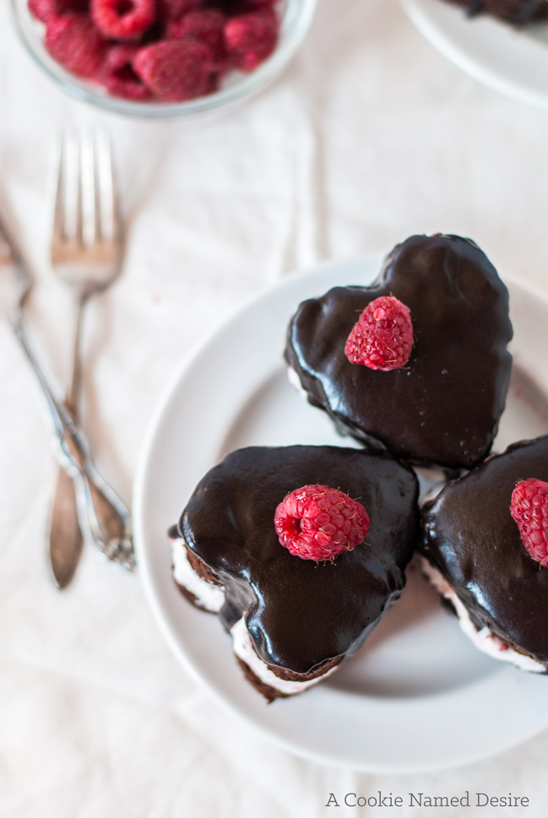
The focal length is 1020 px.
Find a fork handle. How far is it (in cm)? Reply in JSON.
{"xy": [65, 490], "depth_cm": 35.4}
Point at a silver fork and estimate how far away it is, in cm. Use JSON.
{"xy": [86, 278], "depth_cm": 36.5}
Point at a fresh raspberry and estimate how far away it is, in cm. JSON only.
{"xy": [320, 522], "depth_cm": 27.9}
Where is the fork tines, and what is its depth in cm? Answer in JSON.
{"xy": [85, 203], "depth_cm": 36.8}
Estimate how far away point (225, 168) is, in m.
0.375
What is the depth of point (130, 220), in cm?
37.4
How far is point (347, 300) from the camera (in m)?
0.311
